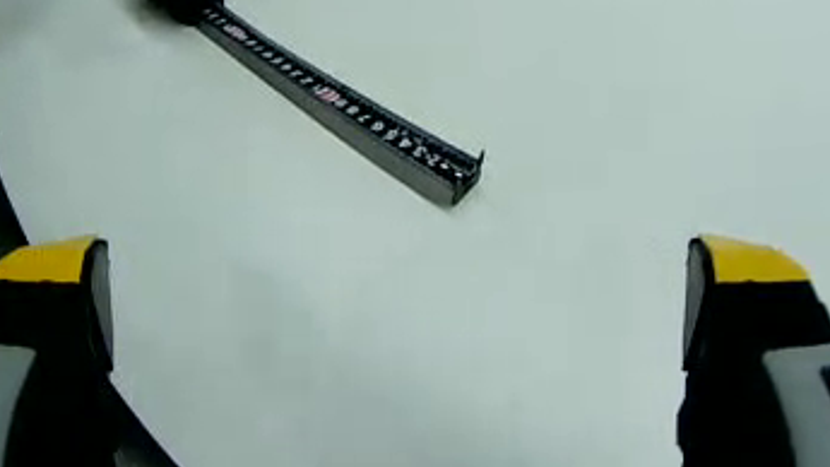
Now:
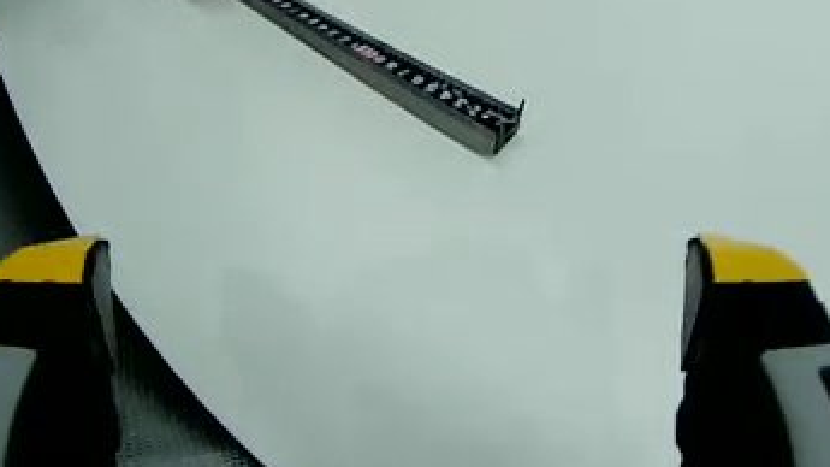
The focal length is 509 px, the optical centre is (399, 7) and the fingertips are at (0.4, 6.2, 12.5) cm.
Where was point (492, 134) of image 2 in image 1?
[450, 185]
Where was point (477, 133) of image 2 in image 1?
[435, 184]
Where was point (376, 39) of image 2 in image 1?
[338, 82]
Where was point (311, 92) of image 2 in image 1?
[273, 136]
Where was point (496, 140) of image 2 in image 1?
[455, 192]
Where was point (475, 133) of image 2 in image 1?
[433, 184]
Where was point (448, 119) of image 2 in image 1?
[407, 168]
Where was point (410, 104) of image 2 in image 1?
[370, 152]
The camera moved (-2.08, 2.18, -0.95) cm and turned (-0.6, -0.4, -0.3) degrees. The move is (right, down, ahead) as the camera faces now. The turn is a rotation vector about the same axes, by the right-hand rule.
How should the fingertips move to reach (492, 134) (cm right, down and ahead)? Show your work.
In image 1: (450, 185)
Lens distortion: too large to triangulate
Depth by eye ≈ 25.6 cm
Right of the camera ≈ 4.9 cm
Down from the camera ≈ 6.6 cm
From the fingertips = (right, down, depth) - fingertips = (4.9, 6.6, 25.6) - (0.4, 6.2, 12.5) = (4.5, 0.4, 13.1) cm
Would closing now pinch that exact spot? no
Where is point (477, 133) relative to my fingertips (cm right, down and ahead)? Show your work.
In image 1: (435, 184)
Lens distortion: too large to triangulate
Depth by eye ≈ 26.1 cm
Right of the camera ≈ 4.1 cm
Down from the camera ≈ 6.6 cm
From the fingertips = (right, down, depth) - fingertips = (4.1, 6.6, 26.1) - (0.4, 6.2, 12.5) = (3.7, 0.4, 13.6) cm
Would closing now pinch that exact spot? no
